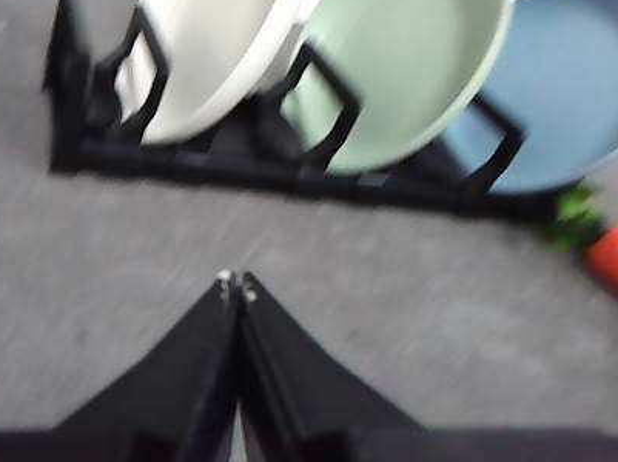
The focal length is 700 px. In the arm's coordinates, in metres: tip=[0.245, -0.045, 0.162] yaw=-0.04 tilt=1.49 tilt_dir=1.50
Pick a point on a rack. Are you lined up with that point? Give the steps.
Rack: at (250, 150)
Spot straight below the gripper: below the image
Offset right in the image ~ 0.051 m
Offset up in the image ~ 0.351 m
Image right, in the arm's axes = (cos(yaw), sin(yaw)) = (cos(-0.04), sin(-0.04)) = (0.999, -0.040)
Image up, in the arm's axes = (-sin(yaw), cos(yaw)) = (0.040, 0.999)
Move = offset right * image right + offset up * image up = 0.051 * (0.999, -0.040) + 0.351 * (0.040, 0.999) = (0.065, 0.349) m
Target = tip + move = (0.245, -0.045) + (0.065, 0.349) = (0.310, 0.304) m
Length of the move = sqrt(0.065**2 + 0.349**2) = 0.355 m
Lined up (within 0.02 m)? 0.355 >= 0.02, so no
